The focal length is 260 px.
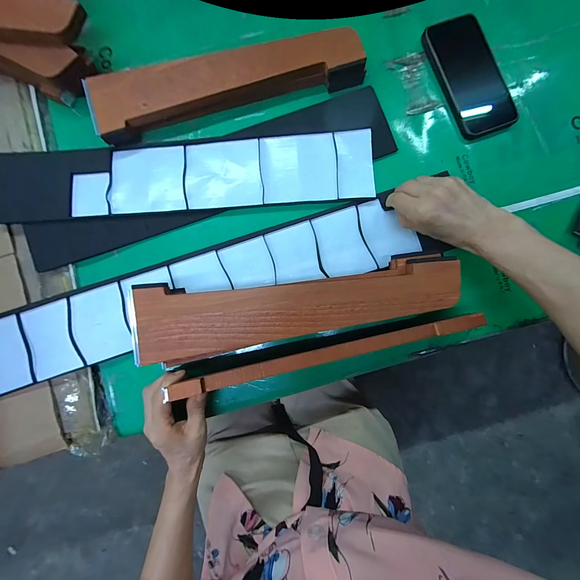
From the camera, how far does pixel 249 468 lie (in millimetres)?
426

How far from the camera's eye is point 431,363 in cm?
100.6

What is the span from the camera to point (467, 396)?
1.013 metres

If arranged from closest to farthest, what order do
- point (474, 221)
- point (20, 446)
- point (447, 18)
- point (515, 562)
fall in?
1. point (474, 221)
2. point (20, 446)
3. point (447, 18)
4. point (515, 562)

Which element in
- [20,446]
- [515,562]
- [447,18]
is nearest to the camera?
[20,446]

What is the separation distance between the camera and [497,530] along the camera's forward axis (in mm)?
969

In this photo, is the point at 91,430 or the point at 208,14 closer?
the point at 91,430

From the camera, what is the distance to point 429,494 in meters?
0.960

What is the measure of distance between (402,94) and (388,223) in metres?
0.183

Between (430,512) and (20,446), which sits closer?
(20,446)

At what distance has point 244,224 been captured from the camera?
0.353m

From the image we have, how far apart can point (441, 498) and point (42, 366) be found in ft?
4.148

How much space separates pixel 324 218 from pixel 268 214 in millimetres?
75

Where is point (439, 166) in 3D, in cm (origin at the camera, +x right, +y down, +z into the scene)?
(20.2, -16.7, 35.7)

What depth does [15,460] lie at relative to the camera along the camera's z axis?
324mm

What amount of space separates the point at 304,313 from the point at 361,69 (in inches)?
13.01

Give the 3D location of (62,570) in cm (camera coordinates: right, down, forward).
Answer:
(-82.7, 102.2, 96.4)

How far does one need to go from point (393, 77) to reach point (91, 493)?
4.802 ft

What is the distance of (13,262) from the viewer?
0.345m

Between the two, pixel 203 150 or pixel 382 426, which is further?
pixel 382 426

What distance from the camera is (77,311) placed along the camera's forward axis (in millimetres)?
334

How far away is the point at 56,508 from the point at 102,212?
129.1 centimetres

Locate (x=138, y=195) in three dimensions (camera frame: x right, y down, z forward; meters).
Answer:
(-0.198, -0.125, 0.348)
